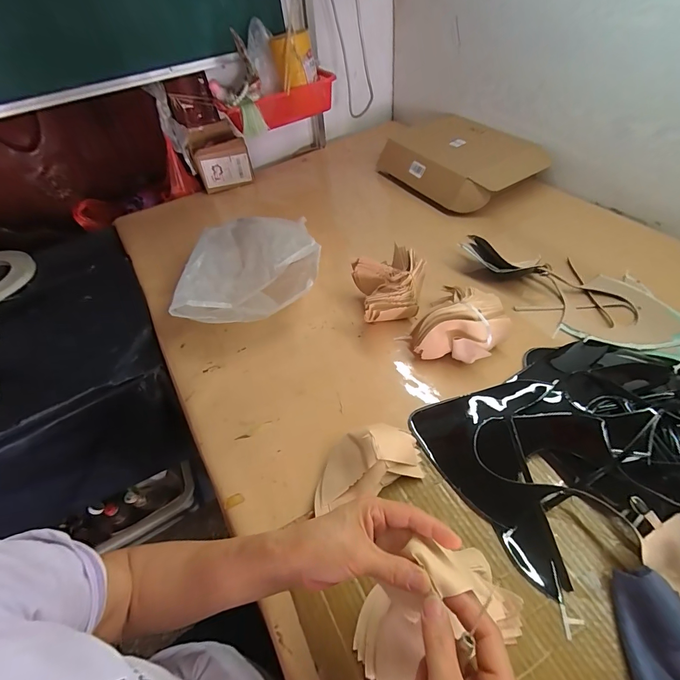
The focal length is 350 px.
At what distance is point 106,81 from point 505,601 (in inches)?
49.05

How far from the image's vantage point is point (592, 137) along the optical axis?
30.03 inches

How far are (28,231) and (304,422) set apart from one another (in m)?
1.190

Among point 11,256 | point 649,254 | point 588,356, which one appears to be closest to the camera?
point 588,356

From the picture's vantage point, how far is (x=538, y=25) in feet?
2.580

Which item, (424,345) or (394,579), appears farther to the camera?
(424,345)

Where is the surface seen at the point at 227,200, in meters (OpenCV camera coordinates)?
(-0.336, -0.419, 1.073)

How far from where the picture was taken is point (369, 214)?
0.965 meters

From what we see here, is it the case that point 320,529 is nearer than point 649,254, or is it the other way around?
point 320,529

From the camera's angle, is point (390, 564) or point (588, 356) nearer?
point (390, 564)

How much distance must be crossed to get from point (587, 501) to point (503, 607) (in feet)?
0.573

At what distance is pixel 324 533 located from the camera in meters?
0.286

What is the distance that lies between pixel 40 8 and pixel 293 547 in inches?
46.37

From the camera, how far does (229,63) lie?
3.246ft

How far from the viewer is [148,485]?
1.124 metres

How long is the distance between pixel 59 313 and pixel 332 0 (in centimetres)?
110.8

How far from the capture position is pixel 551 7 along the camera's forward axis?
74.7cm

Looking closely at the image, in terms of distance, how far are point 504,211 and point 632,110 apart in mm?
296

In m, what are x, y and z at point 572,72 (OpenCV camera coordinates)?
(0.522, -0.597, 0.762)

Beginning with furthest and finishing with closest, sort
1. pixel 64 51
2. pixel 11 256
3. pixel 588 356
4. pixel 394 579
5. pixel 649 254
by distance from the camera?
pixel 11 256 → pixel 64 51 → pixel 649 254 → pixel 588 356 → pixel 394 579

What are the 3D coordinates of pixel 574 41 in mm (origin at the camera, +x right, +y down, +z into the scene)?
(511, -646, 740)

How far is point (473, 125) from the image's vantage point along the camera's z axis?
3.444 feet

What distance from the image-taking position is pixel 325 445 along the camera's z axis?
51.1 centimetres
